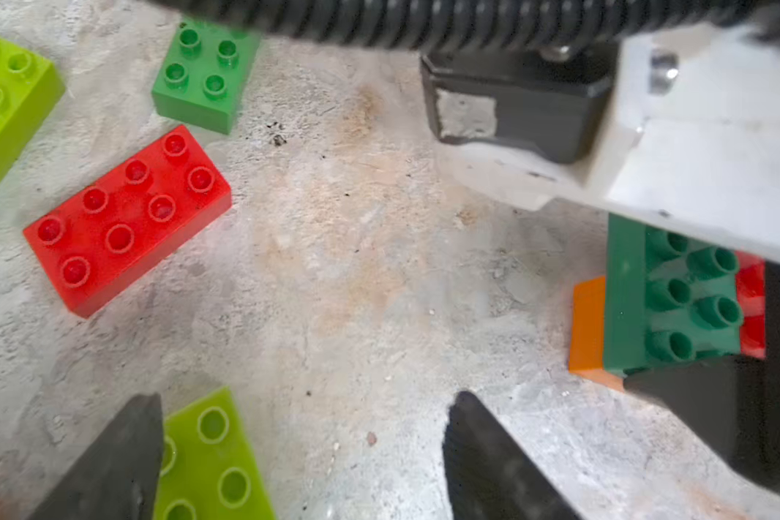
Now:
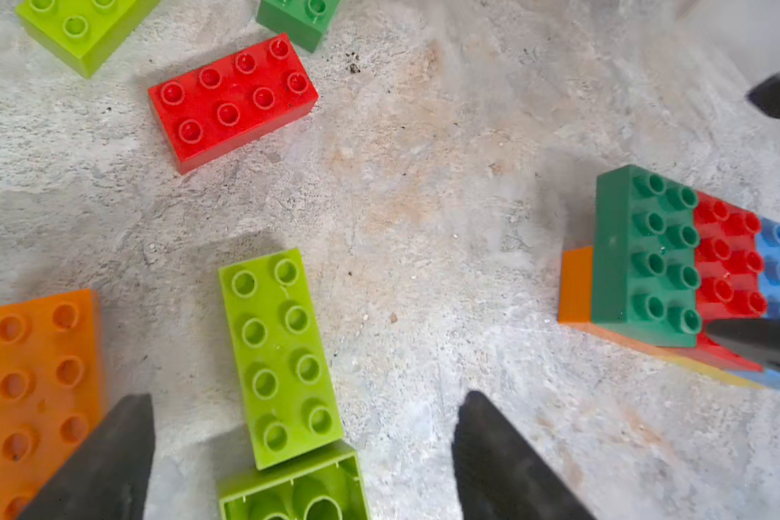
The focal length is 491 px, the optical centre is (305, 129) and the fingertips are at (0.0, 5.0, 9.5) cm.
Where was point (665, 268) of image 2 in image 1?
[693, 298]
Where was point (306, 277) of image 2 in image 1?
[243, 421]
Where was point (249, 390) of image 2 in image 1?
out of view
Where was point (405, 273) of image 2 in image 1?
[376, 375]
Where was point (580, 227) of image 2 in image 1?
[581, 261]
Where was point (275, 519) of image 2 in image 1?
out of view
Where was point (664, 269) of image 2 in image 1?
[691, 299]
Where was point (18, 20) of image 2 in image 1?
out of view
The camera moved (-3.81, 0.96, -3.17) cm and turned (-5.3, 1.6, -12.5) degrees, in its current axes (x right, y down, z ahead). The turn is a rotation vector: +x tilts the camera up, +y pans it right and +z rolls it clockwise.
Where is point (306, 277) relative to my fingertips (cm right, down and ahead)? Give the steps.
Match in image 1: (243, 421)
Lens distortion: small
With the camera's turn undone = (243, 421) rotated by (5.3, -1.6, 12.5) degrees = (178, 344)
Shift in x = 178 - 306 = -128 px
Pixels from centre = 178 - 305 = -127 px
Depth = (focal length × move right - pixels from centre × move ahead) / shift = (491 × (-3.81) - (-127) × (-3.17)) / (-128) = (-1870.71 - 402.59) / (-128) = -2273.3 / (-128) = 17.8 cm
Right of the camera ≈ 0.0 cm
Down from the camera ≈ 5.0 cm
From the fingertips = (right, down, depth) - fingertips = (0.0, 5.0, 17.8) - (0.0, 5.0, 9.5) = (0.0, 0.0, 8.3) cm
If I closed now, would that point be between the fingertips? no
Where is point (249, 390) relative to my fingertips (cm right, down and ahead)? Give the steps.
Match in image 1: out of view, so can't triangulate
Depth by eye ≈ 16.4 cm
Right of the camera ≈ -1.9 cm
Down from the camera ≈ 8.1 cm
From the fingertips = (right, down, depth) - fingertips = (-1.9, 8.1, 16.4) - (0.0, 5.0, 9.5) = (-1.9, 3.1, 6.9) cm
If I closed now, would that point be between the fingertips? no
